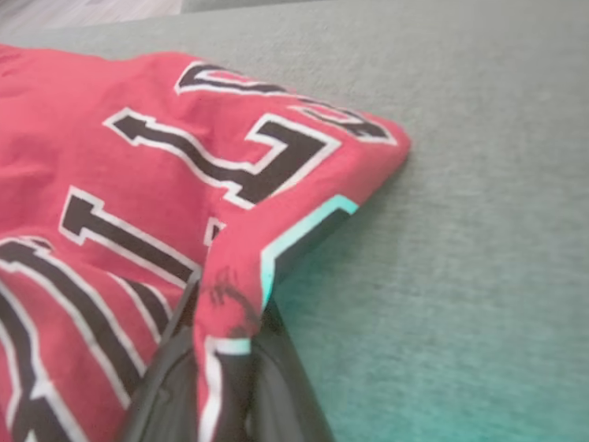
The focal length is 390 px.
[INFO] point column 234, row 424 distance to camera: 6.2 cm.
[INFO] camera-to-point column 534, row 311 distance: 9.5 cm.
[INFO] the red jersey near column 31, row 192 depth value: 9.3 cm.
[INFO] the grey sofa cushion near column 505, row 127 z distance from camera: 13.7 cm.
